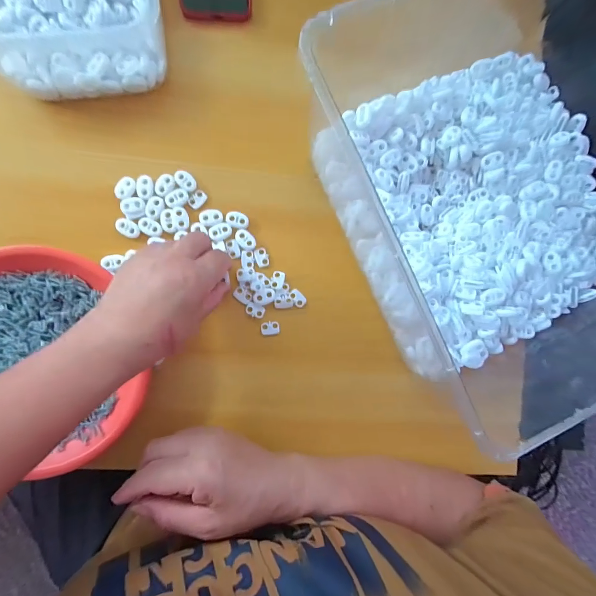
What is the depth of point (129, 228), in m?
0.314
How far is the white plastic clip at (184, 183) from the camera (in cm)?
32.3
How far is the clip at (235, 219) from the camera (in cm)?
33.0
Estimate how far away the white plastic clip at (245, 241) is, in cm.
33.3
